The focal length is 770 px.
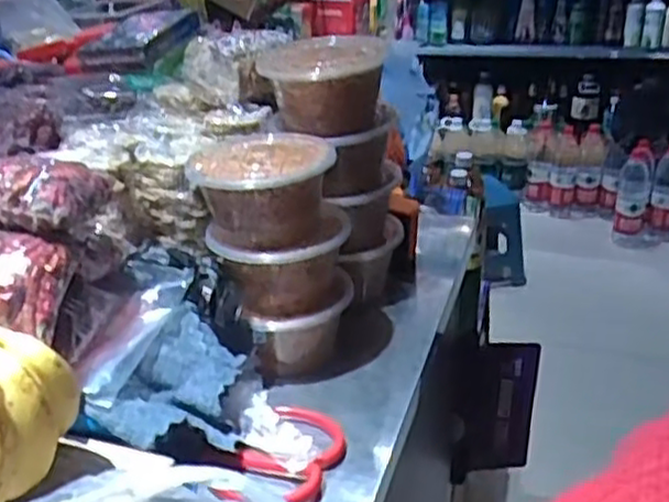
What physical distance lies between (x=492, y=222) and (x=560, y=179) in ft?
1.49

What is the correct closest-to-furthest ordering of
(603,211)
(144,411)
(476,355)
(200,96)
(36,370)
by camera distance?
1. (36,370)
2. (144,411)
3. (200,96)
4. (476,355)
5. (603,211)

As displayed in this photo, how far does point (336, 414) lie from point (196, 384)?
0.11 metres

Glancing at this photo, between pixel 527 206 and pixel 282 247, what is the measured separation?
2118 mm

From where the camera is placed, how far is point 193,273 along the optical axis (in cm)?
58.4

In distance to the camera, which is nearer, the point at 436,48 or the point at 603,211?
the point at 603,211

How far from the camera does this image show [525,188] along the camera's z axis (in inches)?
102.36

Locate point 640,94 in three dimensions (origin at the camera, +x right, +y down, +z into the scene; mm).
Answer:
(909, -466, 2338)

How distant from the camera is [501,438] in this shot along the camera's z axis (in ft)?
3.41

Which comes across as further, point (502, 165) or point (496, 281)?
point (502, 165)

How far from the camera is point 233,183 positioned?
0.54m

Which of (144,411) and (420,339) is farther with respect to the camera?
(420,339)

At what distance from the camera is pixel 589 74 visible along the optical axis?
254.1 centimetres

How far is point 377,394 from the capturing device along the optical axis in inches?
23.18

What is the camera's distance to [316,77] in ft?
2.00

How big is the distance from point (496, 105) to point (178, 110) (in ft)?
7.27

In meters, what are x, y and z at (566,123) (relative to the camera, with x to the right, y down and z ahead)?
(0.757, -0.416, 2.565)

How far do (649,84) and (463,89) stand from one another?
0.61m

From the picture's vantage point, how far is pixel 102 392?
488 mm

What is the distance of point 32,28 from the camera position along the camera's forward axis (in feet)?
8.81

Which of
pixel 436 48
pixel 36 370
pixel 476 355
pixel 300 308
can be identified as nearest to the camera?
pixel 36 370

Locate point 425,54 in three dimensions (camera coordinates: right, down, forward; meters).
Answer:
(0.320, -0.695, 2.743)

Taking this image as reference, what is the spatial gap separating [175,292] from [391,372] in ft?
0.60
